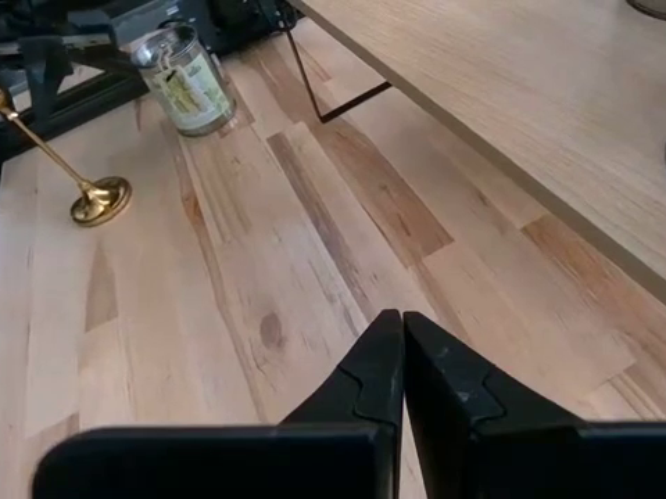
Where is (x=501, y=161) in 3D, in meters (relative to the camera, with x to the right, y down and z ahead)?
(0.071, -0.037, 0.185)

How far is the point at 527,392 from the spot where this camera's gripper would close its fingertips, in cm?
4.5

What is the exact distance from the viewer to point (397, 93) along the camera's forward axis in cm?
47.0

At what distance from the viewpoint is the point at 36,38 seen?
41.7 centimetres

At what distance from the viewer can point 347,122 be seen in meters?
0.46

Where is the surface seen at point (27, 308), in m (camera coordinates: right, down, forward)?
(-0.284, 0.055, 0.438)

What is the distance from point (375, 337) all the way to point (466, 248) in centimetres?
26.3

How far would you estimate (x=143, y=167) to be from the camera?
0.52 meters

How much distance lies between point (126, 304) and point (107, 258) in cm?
6.9

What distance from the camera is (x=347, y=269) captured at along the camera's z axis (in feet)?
1.17

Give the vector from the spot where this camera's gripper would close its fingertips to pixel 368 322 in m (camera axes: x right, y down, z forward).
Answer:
(0.007, 0.033, 0.214)

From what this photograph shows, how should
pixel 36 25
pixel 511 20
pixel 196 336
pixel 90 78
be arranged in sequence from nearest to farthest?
pixel 511 20, pixel 196 336, pixel 36 25, pixel 90 78

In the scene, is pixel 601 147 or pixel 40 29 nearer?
pixel 601 147

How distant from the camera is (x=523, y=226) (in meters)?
0.33

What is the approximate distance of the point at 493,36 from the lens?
23.0 centimetres

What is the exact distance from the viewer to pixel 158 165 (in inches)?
20.35

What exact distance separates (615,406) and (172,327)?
0.32 metres

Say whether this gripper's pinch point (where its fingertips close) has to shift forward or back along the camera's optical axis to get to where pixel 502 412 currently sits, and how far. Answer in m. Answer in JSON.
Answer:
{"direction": "back", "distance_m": 0.050}

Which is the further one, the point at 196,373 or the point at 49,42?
the point at 49,42

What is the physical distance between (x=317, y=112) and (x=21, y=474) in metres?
0.40

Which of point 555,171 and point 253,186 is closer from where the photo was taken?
point 555,171

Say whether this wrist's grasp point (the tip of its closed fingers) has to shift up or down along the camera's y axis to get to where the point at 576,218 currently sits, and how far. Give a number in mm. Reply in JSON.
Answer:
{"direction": "up", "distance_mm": 30}

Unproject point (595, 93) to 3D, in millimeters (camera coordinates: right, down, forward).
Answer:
(114, -67, 185)

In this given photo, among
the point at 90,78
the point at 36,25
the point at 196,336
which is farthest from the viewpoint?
the point at 90,78

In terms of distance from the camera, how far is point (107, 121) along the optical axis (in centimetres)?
61.3

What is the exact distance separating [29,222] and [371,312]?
421 millimetres

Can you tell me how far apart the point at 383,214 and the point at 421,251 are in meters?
0.05
